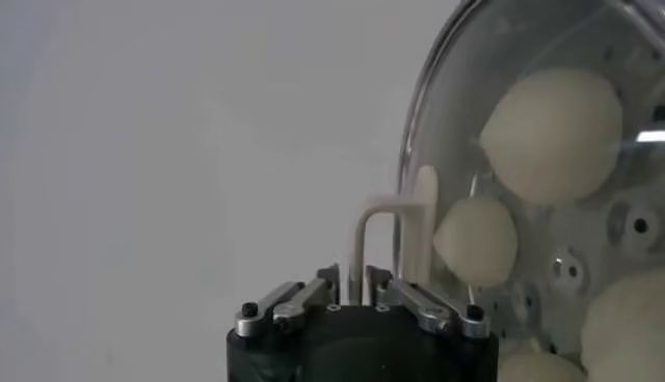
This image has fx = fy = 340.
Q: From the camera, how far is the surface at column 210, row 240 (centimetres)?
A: Around 51.8 cm.
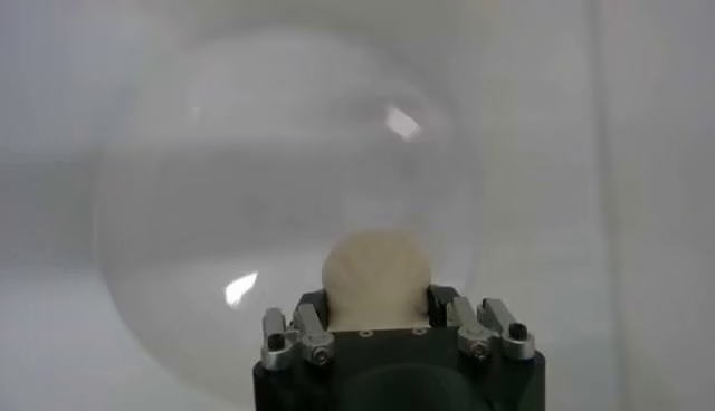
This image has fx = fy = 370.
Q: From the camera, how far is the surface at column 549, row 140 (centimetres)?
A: Around 38.9 cm.
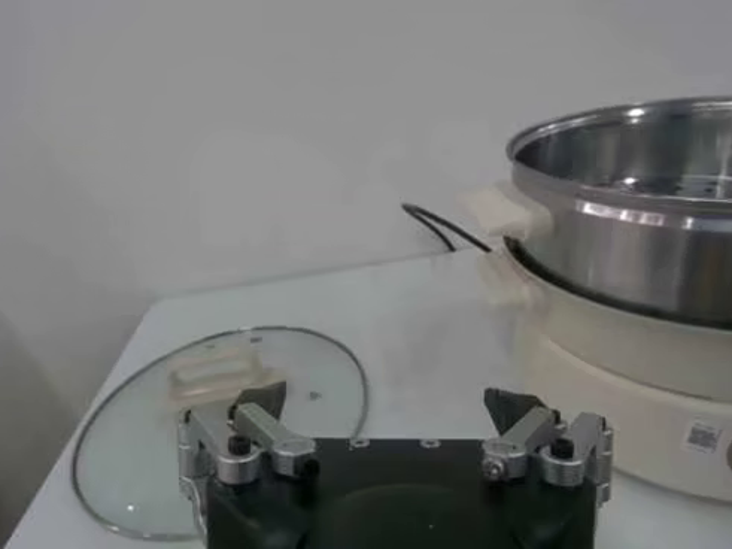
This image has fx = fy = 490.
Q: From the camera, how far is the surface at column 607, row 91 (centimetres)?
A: Around 65.9 cm.
